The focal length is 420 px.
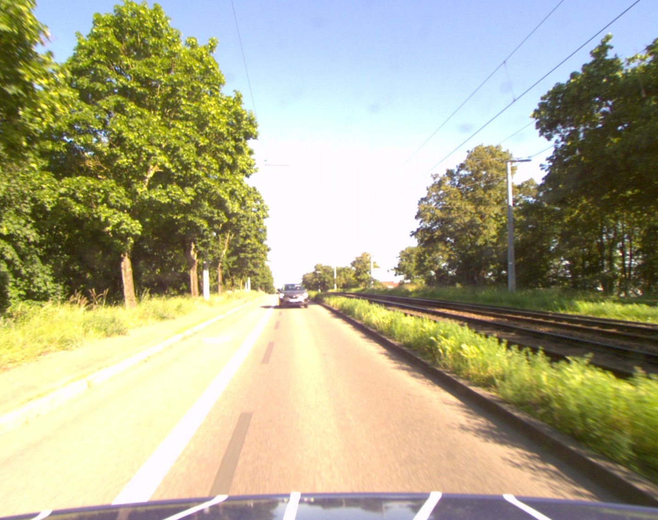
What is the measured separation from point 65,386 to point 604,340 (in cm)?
1165

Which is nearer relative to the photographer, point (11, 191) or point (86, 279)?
point (11, 191)

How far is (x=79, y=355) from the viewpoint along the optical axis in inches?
354

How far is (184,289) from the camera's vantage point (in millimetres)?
50219

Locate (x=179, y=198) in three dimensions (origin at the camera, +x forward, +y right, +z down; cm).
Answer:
(1456, -539, -215)

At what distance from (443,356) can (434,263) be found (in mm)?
65128

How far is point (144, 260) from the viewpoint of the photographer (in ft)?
120

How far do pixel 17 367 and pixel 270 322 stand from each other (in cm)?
1047

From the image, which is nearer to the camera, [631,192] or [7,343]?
[7,343]

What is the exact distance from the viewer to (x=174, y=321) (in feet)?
54.1

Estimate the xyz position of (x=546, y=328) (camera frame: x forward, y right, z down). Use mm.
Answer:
(13061, 6492, 2108)

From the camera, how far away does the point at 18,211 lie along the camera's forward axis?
44.8 ft

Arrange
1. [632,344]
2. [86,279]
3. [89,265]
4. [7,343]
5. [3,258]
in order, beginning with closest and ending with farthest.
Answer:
[7,343], [632,344], [3,258], [86,279], [89,265]

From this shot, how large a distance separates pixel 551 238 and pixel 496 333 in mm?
43949

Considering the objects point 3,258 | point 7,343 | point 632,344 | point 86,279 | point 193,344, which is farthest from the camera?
point 86,279

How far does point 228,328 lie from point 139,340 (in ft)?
14.4

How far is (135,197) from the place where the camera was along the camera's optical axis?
15510 mm

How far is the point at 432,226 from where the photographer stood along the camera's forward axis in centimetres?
4136

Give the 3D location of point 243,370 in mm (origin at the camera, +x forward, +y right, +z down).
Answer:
(7810, -1682, 2153)

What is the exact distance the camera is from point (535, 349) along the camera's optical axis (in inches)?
380

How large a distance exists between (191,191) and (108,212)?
10.3ft

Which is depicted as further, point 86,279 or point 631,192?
point 631,192

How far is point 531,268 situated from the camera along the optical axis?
43.0 metres
